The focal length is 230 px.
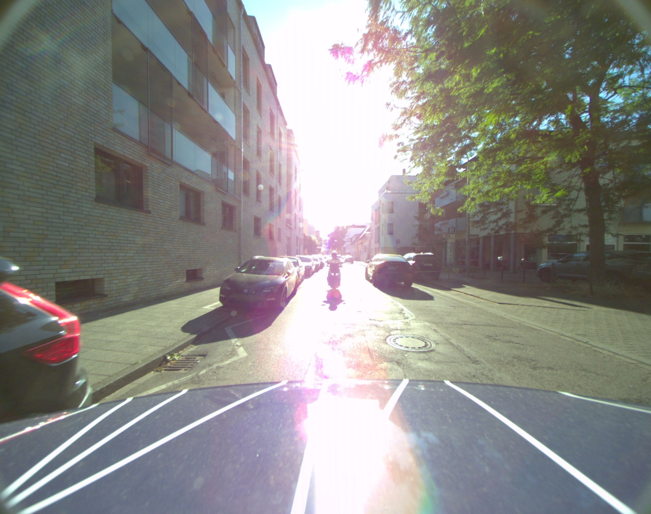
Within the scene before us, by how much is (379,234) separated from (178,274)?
1243 inches

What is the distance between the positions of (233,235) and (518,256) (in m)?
18.7

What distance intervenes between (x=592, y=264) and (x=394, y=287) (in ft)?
24.2

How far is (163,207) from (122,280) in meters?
2.49

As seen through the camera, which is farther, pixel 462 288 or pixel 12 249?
pixel 462 288

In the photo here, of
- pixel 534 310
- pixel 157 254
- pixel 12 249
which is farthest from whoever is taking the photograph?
pixel 534 310

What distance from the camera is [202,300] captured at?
7891mm

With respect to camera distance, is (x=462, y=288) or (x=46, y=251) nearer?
(x=46, y=251)

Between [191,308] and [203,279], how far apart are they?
2.54 metres

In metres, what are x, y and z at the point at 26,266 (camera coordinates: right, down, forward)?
(-5.18, 0.16, 4.08)

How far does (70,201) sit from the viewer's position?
15.6ft

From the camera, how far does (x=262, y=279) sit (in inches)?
271

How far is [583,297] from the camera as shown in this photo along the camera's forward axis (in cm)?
831

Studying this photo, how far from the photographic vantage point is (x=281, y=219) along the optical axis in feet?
70.7

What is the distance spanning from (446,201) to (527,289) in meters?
14.1

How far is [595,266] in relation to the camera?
28.8 ft

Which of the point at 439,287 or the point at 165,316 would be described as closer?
the point at 165,316

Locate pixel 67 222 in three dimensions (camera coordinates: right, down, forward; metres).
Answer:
(-5.11, -0.68, 4.69)

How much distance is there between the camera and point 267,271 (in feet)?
30.3

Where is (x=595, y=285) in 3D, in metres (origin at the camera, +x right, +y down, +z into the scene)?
(10.15, 1.08, 8.78)

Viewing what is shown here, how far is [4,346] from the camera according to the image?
4.12 feet

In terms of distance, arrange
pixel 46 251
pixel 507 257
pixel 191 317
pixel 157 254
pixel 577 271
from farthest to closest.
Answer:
pixel 507 257 → pixel 577 271 → pixel 157 254 → pixel 191 317 → pixel 46 251

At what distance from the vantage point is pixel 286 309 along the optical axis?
24.1 feet
